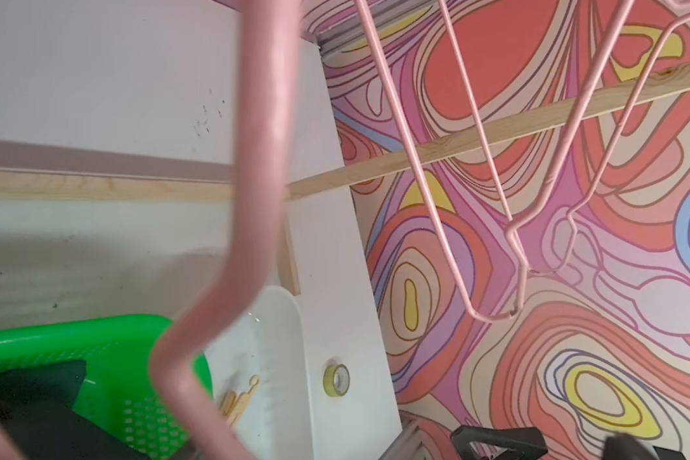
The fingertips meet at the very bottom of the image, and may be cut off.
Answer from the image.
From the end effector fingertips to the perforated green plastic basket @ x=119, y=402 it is 41.0 centimeters.
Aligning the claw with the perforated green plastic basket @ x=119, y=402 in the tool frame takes 25.9 centimeters to the left and 23.4 centimeters down.
